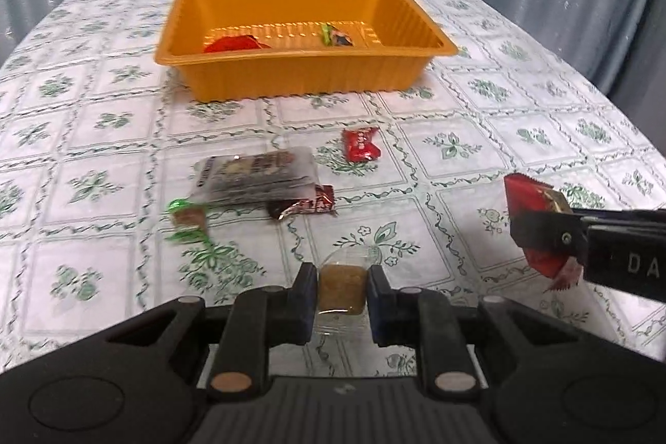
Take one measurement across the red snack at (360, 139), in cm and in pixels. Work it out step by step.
Real size ≈ 2.7 cm
Edges: (359, 128), (363, 161)
Size in pixels = √((363 - 359)² + (161 - 128)²) = 33 px
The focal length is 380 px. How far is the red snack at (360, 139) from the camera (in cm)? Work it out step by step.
Distance from the camera = focal length · real size / size in pixels = 380 · 2.7 / 33 = 31.1 cm
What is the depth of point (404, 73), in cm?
36.1
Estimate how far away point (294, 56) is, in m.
0.299
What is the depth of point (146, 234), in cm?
23.3
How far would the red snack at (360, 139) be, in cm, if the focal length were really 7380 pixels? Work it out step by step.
Distance from the camera = focal length · real size / size in pixels = 7380 · 2.7 / 33 = 603.8 cm
